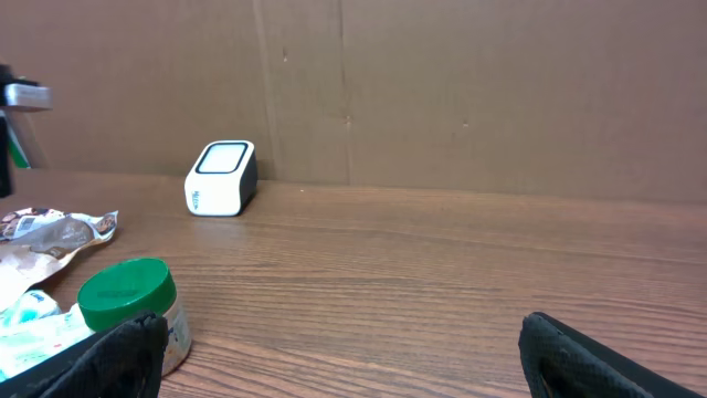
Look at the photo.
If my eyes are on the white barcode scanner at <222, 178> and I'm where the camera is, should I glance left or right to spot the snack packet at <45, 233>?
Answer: left
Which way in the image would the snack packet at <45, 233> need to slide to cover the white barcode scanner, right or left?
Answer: right
